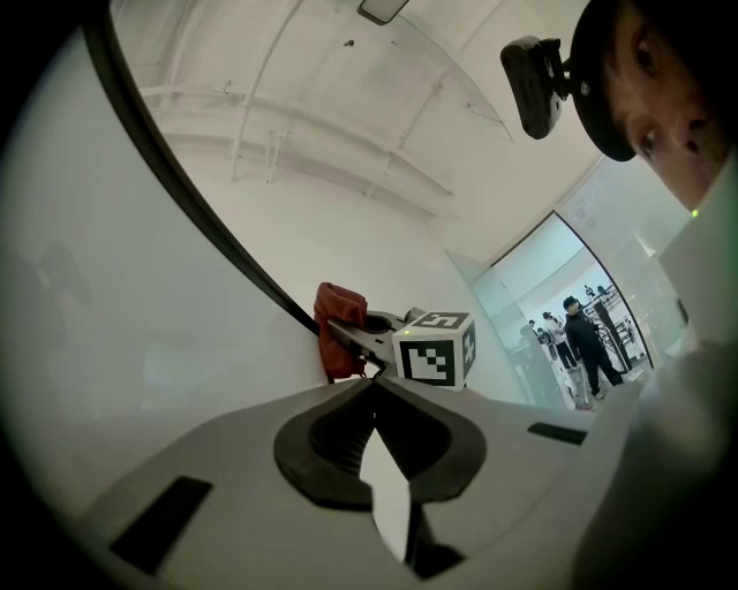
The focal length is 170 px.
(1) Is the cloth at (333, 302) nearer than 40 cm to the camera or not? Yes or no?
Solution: Yes.
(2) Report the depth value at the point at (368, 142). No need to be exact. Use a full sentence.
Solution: The point at (368, 142) sits 146 cm from the camera.
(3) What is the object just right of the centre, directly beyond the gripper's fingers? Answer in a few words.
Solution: A cube with black-and-white markers
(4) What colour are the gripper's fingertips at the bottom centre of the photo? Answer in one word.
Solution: Black
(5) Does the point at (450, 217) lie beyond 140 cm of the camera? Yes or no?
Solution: Yes.
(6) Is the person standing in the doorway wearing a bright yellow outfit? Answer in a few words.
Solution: No, the outfit is black.
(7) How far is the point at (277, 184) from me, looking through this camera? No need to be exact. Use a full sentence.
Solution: Relative to the camera, the point at (277, 184) sits at a depth of 131 cm.
